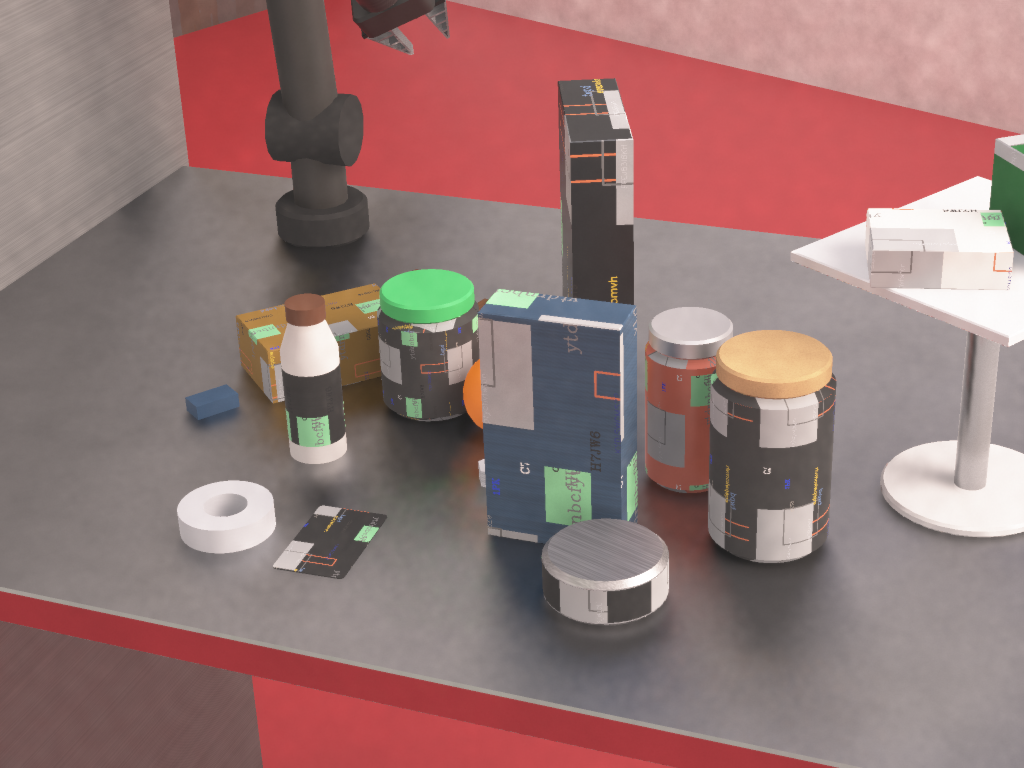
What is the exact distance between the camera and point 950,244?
3.929 feet

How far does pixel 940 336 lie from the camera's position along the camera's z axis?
5.158ft

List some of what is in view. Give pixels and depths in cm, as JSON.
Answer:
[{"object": "card", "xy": [330, 542], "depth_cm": 131.5}, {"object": "box", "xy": [596, 192], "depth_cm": 144.0}]

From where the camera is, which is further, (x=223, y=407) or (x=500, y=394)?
(x=223, y=407)

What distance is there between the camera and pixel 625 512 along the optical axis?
4.200 ft

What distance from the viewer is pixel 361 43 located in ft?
17.432

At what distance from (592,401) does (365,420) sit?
294 mm

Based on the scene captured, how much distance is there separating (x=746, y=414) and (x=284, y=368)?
0.369m

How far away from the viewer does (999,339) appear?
3.758ft

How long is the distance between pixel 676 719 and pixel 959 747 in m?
0.168

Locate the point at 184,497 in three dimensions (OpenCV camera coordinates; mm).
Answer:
(-238, 82, 1341)

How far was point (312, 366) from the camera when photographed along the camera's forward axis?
137.7 centimetres

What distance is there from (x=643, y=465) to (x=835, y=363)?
0.232 m

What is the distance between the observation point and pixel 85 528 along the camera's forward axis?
134.4 cm

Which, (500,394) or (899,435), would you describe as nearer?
(500,394)

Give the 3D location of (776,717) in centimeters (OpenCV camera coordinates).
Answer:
(16.1, 20.3, 112.3)

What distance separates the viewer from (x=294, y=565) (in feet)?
4.231

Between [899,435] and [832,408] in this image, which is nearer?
[832,408]
